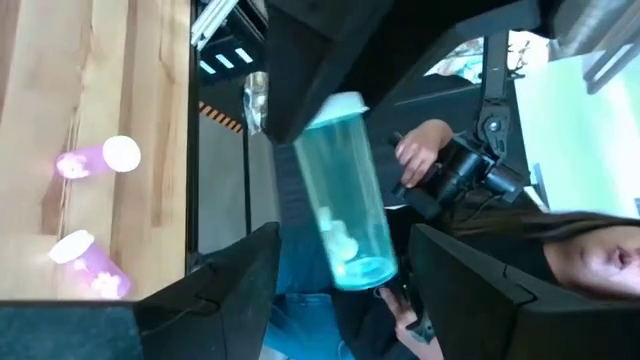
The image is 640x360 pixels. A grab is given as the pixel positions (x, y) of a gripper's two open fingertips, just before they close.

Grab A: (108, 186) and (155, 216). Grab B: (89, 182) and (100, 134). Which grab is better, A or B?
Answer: B

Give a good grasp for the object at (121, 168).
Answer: [[86, 129], [109, 188]]

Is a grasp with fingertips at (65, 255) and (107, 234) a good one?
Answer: Yes

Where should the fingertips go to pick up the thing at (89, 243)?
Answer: [[74, 262], [105, 236]]

